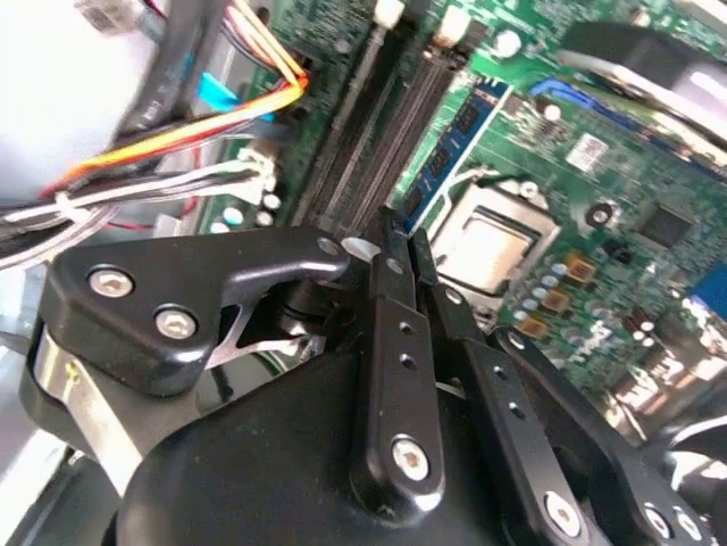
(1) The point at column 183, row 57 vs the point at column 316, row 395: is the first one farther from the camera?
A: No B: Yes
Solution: B
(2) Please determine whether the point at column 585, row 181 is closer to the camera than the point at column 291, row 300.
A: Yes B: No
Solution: B
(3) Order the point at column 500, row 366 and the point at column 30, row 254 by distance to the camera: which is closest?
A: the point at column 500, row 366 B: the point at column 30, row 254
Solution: A
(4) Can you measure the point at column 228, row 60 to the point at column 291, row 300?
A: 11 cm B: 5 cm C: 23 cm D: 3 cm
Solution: A
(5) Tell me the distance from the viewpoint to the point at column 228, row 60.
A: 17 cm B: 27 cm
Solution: A
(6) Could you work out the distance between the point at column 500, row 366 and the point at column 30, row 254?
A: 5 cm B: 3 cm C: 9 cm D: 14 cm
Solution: D
